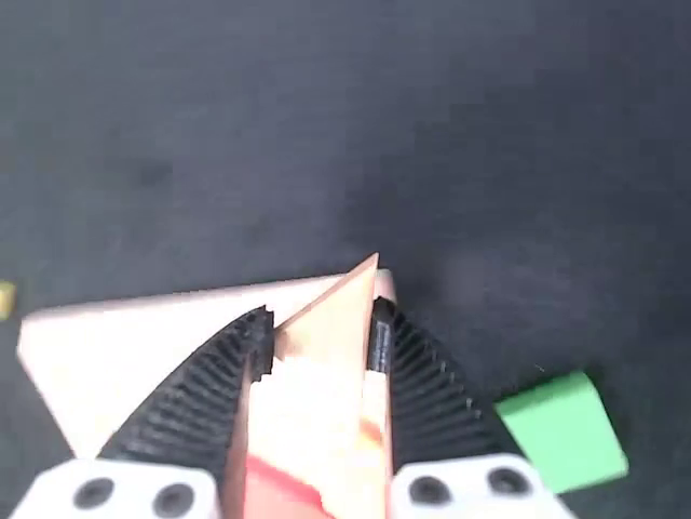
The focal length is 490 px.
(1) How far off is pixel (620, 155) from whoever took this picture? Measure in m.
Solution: Looks like 0.138 metres.
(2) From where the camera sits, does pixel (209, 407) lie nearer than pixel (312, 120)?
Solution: yes
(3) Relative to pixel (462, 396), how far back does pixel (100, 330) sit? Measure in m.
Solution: That's about 0.073 metres.
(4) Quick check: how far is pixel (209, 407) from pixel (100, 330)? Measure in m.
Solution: That's roughly 0.096 metres.
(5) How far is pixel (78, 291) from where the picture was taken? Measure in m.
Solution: Roughly 0.168 metres.
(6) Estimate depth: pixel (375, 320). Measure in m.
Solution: 0.123 metres.
